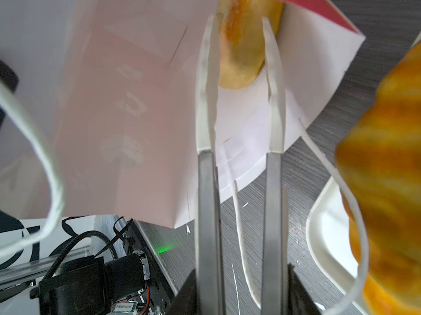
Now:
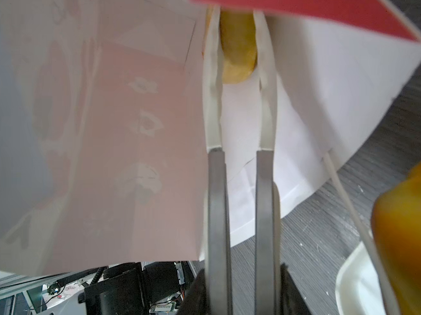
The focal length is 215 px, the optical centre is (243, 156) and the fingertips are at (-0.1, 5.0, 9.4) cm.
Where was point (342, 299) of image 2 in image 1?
[311, 239]
